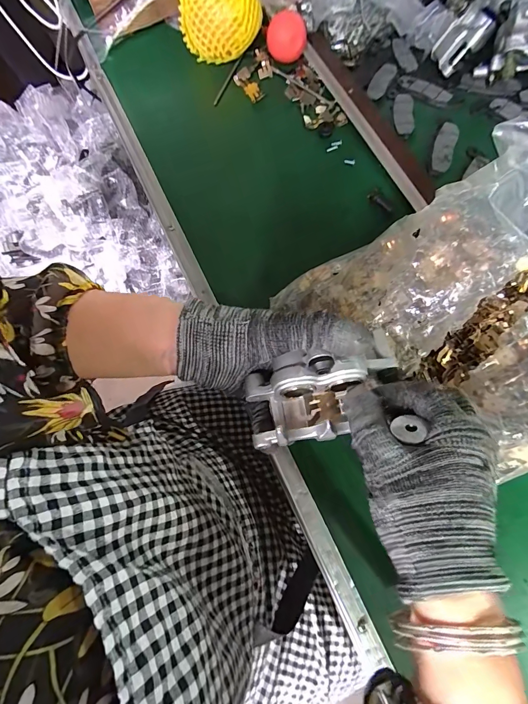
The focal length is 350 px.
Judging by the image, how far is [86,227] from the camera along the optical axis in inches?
24.88

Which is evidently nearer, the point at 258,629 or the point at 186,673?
the point at 186,673

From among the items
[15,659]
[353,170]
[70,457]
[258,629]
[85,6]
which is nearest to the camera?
[15,659]

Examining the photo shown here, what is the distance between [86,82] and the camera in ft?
2.056

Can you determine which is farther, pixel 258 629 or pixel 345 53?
pixel 345 53

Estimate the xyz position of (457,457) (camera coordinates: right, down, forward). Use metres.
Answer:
(0.100, 0.054, 0.180)

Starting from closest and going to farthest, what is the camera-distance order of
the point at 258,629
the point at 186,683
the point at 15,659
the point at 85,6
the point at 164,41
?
1. the point at 15,659
2. the point at 186,683
3. the point at 258,629
4. the point at 164,41
5. the point at 85,6

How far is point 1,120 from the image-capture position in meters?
0.652

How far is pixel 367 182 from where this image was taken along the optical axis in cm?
41.9

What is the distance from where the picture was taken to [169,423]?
43.5cm

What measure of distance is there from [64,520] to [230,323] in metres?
0.136

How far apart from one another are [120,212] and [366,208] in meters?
0.499

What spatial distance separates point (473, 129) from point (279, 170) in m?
0.242

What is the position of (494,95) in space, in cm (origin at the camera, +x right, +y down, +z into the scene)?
(29.7, -33.0, 44.9)

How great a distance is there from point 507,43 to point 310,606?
689mm

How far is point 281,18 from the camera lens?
0.437m

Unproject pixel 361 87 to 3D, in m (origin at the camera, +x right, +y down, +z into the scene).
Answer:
(0.129, -0.349, 0.460)

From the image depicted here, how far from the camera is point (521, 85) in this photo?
445mm

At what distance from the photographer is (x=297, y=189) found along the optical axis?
453 millimetres

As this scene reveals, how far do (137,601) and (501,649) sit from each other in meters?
0.164

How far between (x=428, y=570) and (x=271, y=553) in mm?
248

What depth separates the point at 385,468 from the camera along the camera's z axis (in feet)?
0.639

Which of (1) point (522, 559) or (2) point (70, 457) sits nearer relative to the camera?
(2) point (70, 457)
